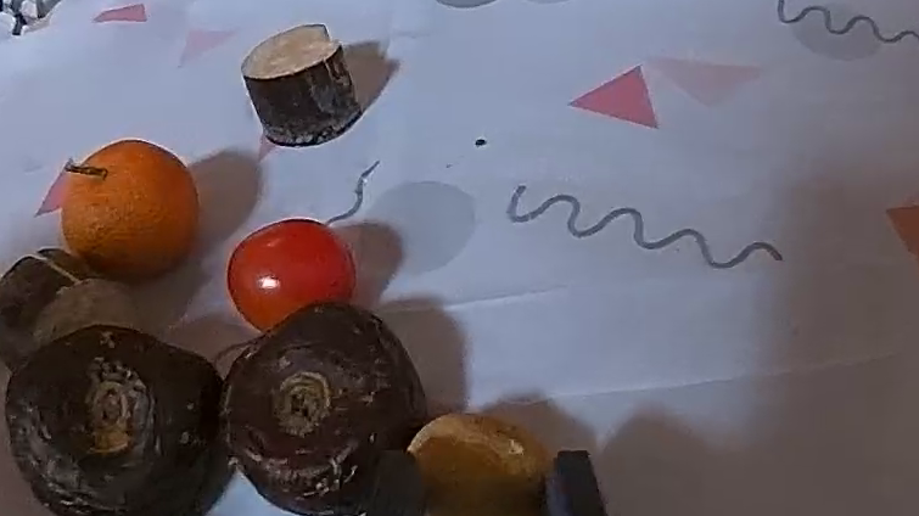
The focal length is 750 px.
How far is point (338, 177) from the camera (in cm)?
21.1
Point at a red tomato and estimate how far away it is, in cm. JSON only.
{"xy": [290, 274], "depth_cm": 16.4}
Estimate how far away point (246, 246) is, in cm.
17.0
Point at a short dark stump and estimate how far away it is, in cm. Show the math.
Location: (302, 88)
Endpoints: (252, 105), (350, 70)
Size in the image = sqrt((350 - 252)**2 + (105 - 70)**2) = 104 px
Actual size ~ 3.1 cm
Depth = focal length * actual size / size in the image = 750 * 3.1 / 104 = 22.4 cm
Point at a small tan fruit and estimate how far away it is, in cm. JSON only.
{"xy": [488, 459], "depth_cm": 12.7}
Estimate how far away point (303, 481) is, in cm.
13.4
